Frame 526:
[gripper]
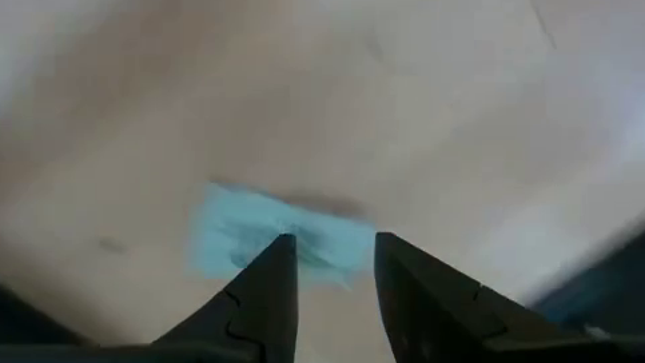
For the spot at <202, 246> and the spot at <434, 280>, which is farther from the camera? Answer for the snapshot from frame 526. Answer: spot at <202, 246>
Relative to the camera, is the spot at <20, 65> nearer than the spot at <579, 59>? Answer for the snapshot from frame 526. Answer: yes
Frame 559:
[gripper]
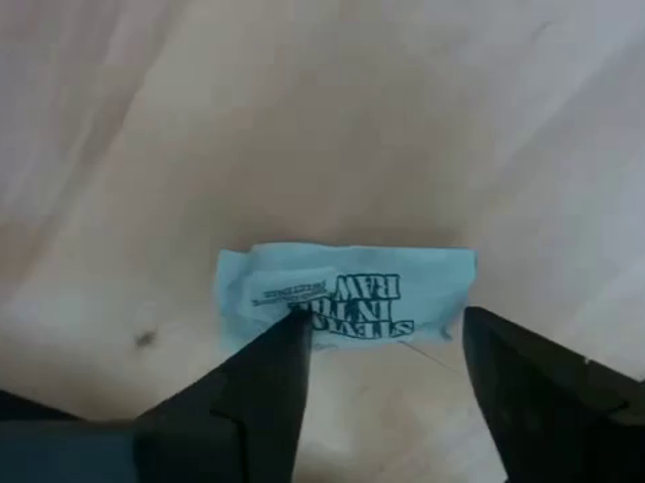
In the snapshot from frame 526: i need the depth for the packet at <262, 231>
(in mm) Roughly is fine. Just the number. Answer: 154
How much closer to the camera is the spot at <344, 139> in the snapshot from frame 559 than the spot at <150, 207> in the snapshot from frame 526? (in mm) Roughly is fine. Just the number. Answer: 49
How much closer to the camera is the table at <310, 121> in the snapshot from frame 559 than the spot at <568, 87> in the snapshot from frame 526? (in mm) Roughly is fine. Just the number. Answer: 80
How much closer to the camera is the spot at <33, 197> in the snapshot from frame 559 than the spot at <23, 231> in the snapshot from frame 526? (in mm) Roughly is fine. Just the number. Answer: 40
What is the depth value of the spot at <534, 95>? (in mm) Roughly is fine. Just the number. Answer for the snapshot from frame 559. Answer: 88
